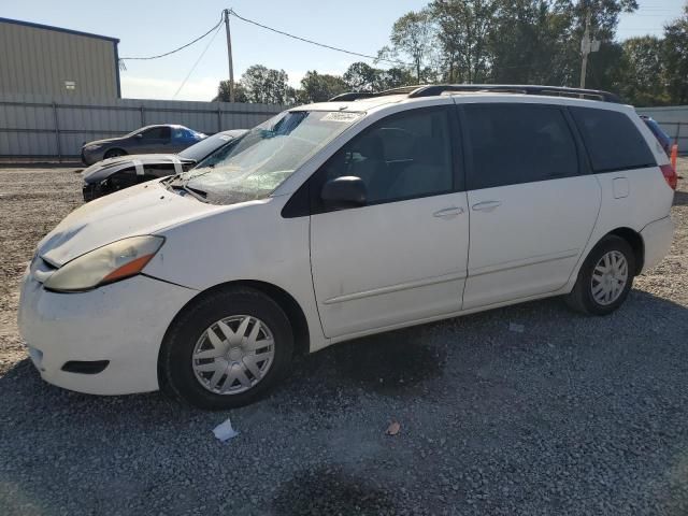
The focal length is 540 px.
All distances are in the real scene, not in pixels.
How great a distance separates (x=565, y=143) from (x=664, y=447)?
2309 mm

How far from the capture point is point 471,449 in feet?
9.08

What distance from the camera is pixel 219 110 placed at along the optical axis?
909 inches

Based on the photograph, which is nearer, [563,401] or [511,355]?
[563,401]

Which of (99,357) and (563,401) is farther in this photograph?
(563,401)

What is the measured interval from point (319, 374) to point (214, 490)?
121 cm

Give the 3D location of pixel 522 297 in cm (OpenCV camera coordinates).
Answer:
(134, 29, 403)

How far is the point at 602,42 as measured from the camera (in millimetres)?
51688

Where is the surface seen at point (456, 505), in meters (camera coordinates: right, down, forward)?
(0.50, 1.09, 2.37)

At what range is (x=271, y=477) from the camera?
254cm

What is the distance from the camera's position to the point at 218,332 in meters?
2.97

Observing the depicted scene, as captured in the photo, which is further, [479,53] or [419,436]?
[479,53]

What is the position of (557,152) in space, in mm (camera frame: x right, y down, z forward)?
(1622, -805, 4078)

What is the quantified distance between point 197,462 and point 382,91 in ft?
10.6

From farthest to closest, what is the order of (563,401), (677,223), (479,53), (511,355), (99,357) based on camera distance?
(479,53)
(677,223)
(511,355)
(563,401)
(99,357)

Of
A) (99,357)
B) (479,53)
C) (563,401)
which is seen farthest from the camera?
(479,53)

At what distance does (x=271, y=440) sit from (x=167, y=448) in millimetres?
532

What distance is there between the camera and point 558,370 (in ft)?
11.9

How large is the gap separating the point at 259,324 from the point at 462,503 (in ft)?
4.61

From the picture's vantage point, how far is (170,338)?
285 centimetres

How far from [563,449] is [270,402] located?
5.36 ft

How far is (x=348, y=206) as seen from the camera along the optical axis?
315cm

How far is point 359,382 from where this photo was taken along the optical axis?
3434 millimetres
